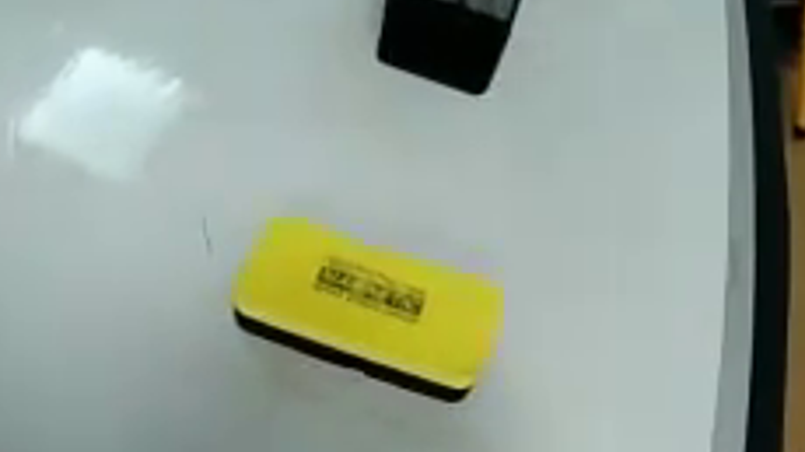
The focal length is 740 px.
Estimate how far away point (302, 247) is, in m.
0.314
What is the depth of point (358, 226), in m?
0.359
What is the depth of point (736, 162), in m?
0.433
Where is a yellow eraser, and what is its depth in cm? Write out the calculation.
Location: (397, 317)
Endpoints: (241, 265), (490, 348)
Span in the image = sqrt((490 - 241)**2 + (348 - 265)**2) = 262 px
True span ~ 11.0 cm
Depth = focal length * true span / span in the image = 740 * 11.0 / 262 = 31.1 cm
